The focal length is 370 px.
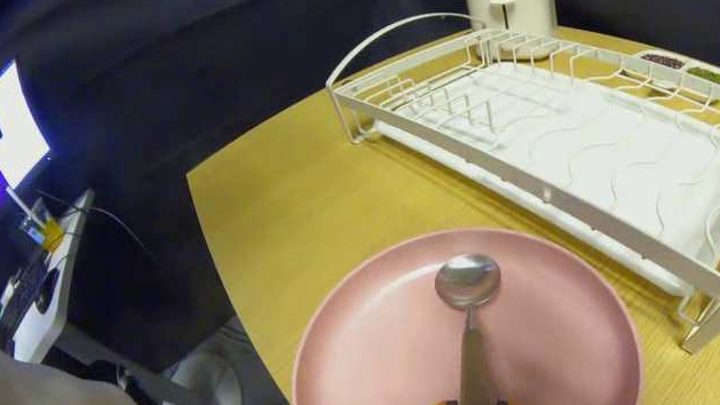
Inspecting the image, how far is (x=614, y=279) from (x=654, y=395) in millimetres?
92

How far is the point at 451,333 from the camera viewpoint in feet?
0.671

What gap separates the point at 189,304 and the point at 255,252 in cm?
88.7

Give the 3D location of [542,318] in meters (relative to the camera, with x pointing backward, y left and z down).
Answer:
(-0.186, -0.102, 0.076)

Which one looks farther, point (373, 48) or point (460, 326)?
point (373, 48)

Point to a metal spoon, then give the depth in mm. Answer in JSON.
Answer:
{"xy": [468, 283], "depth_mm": 215}

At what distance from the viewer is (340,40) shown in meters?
0.916

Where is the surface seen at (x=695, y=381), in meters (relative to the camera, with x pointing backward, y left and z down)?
(-0.117, -0.173, 0.108)

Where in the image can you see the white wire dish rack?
(586, 151)

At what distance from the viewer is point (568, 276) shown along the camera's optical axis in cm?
19.0

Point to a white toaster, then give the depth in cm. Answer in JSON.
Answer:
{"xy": [512, 2], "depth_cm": 42.3}

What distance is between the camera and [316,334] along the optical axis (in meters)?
0.215

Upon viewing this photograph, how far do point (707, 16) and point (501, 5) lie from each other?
39.6 centimetres

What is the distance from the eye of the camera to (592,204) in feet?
0.530

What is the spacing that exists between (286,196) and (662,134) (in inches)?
15.47

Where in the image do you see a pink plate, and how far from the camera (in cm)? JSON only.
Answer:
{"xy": [380, 357], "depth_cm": 20.7}

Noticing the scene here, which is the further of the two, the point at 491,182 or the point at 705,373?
the point at 491,182

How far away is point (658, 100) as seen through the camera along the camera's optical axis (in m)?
0.330

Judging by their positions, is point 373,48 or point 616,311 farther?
point 373,48

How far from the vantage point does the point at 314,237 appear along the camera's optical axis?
333 mm

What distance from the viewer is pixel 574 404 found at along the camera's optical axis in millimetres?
140
